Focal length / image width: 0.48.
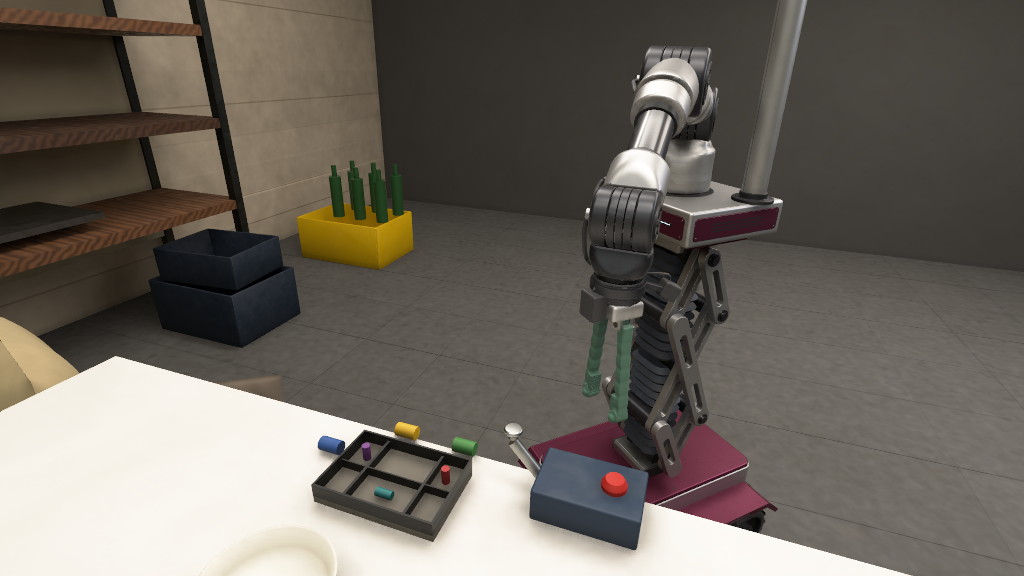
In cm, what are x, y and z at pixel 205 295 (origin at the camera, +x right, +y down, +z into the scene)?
(-157.8, 3.9, 261.2)

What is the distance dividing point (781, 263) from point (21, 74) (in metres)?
4.851

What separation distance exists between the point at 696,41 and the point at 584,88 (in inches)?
38.49

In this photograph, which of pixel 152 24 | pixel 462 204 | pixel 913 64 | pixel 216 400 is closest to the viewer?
pixel 216 400

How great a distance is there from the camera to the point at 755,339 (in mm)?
2880

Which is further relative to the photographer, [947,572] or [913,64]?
[913,64]

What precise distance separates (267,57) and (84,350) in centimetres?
246.2

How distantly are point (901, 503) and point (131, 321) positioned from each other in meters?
3.788

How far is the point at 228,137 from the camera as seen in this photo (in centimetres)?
281.6

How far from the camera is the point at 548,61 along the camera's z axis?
4584 millimetres

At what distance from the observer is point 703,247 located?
3.997ft

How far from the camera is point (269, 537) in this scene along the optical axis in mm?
587

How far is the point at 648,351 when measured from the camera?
1.405 metres

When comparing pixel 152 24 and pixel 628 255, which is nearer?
pixel 628 255

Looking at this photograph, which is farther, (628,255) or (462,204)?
(462,204)

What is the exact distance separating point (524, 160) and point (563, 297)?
2128 millimetres

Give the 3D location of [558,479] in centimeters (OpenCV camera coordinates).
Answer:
(6.1, 25.1, 66.5)

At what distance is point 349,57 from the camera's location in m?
4.759

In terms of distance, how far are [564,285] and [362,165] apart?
110.73 inches

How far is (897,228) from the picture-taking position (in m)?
4.149

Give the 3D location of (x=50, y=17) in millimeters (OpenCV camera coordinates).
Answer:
(-1808, -1060, 1987)

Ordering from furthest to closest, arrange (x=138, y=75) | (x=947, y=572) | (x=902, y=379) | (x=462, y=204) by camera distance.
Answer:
1. (x=462, y=204)
2. (x=138, y=75)
3. (x=902, y=379)
4. (x=947, y=572)

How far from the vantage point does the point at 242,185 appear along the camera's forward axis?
12.623ft
